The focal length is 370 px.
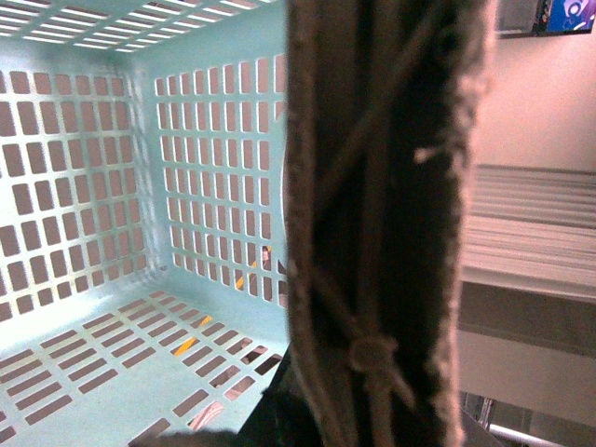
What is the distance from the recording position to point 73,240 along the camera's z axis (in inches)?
11.43

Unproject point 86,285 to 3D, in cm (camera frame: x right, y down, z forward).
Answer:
(-17.6, 4.7, 30.7)

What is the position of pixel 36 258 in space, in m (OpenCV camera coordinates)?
(-0.193, 0.022, 0.272)

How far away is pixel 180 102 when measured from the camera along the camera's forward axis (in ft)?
0.96

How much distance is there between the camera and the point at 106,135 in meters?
0.29

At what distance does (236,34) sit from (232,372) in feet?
0.75

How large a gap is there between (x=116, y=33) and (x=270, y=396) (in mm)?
260

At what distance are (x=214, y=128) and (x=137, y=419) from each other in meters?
0.21

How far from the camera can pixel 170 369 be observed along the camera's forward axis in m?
0.27

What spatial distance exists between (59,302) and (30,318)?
22 millimetres

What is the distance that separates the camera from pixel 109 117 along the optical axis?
29.2 cm

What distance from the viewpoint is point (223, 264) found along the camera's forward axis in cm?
31.7

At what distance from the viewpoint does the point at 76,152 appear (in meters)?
0.28

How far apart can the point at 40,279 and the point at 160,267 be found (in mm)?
100

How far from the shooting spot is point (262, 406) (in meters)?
0.08

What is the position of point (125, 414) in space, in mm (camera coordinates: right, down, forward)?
(-108, 117, 231)

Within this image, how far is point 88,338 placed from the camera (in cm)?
28.8

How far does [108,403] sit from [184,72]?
23.5 centimetres
